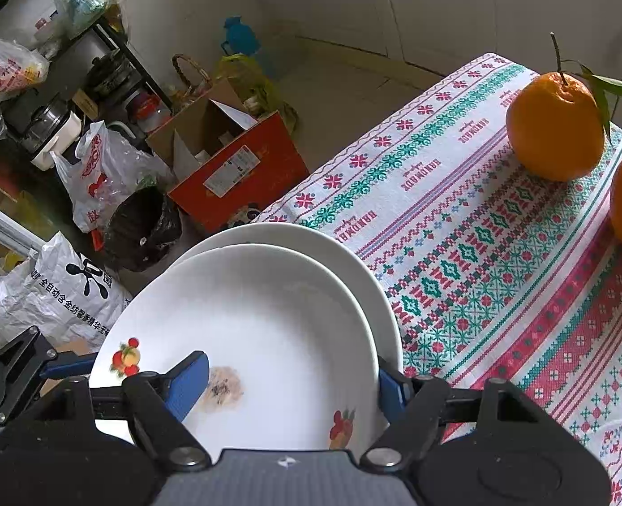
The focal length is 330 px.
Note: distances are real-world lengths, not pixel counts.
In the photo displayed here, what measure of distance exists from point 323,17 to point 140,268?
1204 mm

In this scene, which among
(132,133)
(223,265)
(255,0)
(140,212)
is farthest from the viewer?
(255,0)

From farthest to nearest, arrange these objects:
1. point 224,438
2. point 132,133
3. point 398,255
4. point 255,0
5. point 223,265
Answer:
point 255,0 → point 132,133 → point 398,255 → point 223,265 → point 224,438

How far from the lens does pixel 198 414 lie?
15.3 cm

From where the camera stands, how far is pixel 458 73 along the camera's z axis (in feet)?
0.955

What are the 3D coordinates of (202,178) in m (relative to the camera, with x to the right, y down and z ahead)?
(-0.237, -0.169, 0.703)

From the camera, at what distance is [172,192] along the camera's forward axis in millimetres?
683

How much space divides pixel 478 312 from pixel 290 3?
155.3 cm

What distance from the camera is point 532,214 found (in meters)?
0.200

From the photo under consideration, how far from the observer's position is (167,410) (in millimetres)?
67

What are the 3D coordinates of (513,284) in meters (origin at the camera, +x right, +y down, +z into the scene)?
(0.130, 0.017, 0.184)

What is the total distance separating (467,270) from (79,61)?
1598 millimetres

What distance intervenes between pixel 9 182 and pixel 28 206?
0.514 ft

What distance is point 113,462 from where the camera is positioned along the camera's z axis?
45mm

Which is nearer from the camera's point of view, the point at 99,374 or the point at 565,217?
the point at 99,374

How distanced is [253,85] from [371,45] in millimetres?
493

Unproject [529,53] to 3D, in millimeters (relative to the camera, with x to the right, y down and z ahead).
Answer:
(583, -538, 620)

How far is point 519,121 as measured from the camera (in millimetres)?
188

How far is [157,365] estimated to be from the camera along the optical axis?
6.80 inches

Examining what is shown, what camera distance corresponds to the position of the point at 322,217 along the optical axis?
250mm

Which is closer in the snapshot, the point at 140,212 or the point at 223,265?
the point at 223,265

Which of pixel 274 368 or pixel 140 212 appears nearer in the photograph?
pixel 274 368

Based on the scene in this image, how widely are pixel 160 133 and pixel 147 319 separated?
867 mm
